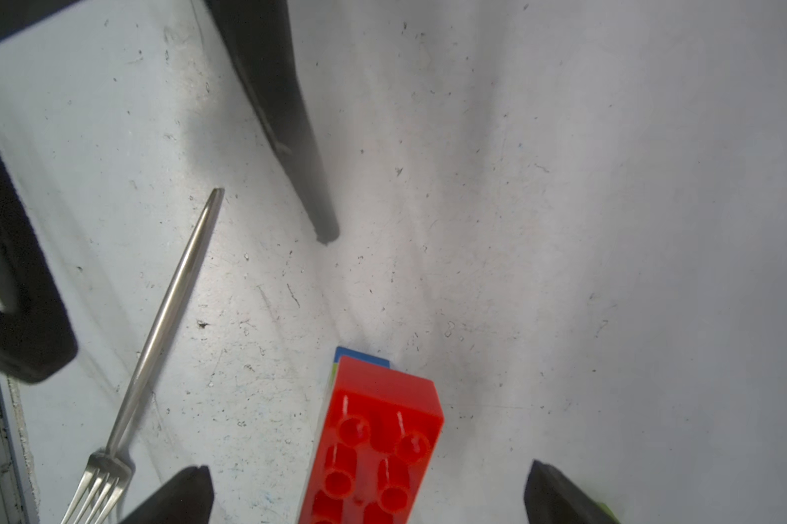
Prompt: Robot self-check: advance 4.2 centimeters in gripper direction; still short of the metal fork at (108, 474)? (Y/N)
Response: Y.

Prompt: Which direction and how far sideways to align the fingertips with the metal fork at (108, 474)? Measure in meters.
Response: 0.162 meters to the left.

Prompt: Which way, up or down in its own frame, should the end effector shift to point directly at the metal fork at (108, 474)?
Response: Down.

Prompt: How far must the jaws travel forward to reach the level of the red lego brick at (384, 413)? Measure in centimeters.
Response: 1.0 centimeters.

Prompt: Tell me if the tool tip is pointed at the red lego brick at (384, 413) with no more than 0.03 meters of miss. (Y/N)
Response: Y.

